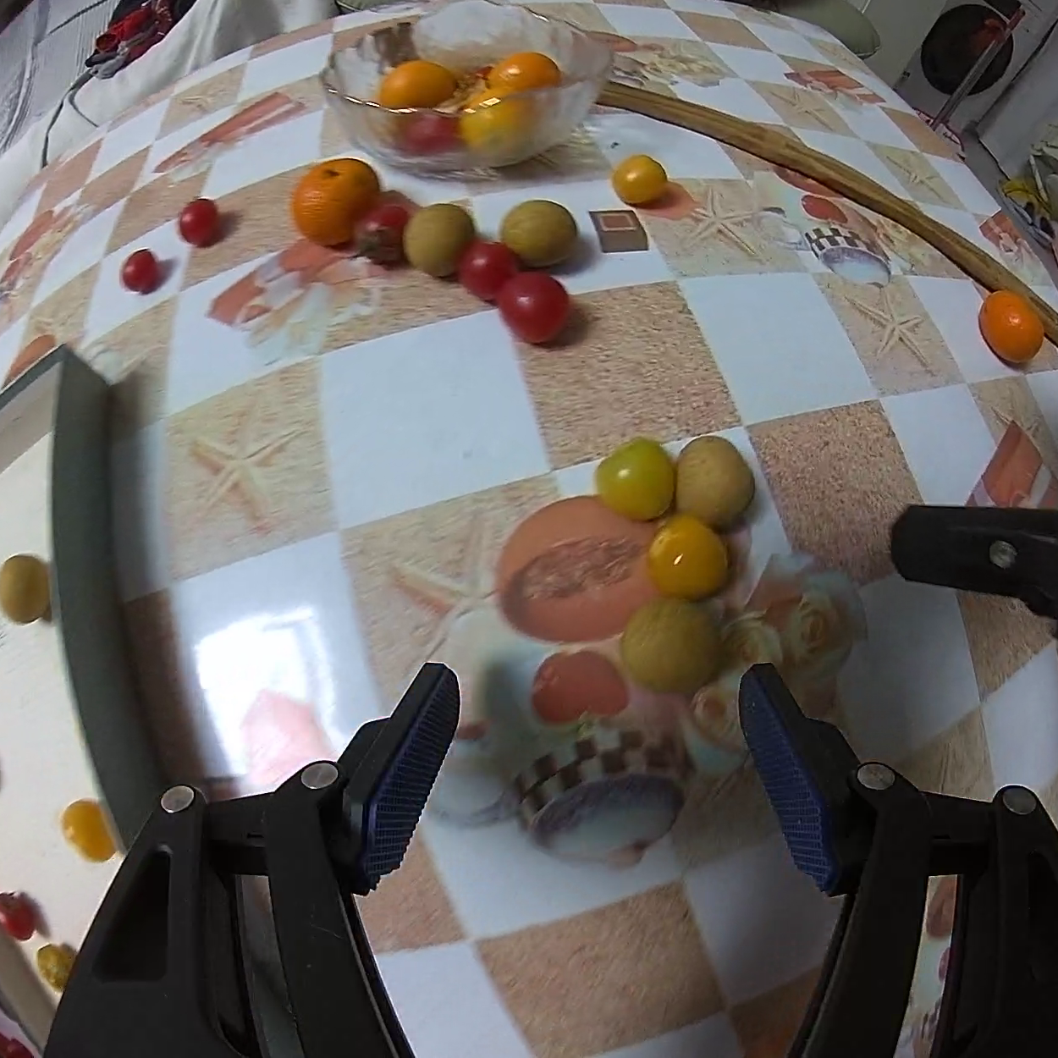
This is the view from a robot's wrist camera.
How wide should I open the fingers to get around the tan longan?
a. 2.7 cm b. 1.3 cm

a

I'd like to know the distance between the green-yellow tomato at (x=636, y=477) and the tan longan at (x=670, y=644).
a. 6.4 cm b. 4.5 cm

b

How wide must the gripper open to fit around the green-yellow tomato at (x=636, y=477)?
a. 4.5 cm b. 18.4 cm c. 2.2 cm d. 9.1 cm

c

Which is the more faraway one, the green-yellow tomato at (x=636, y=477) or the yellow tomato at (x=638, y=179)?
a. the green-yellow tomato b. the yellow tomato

b

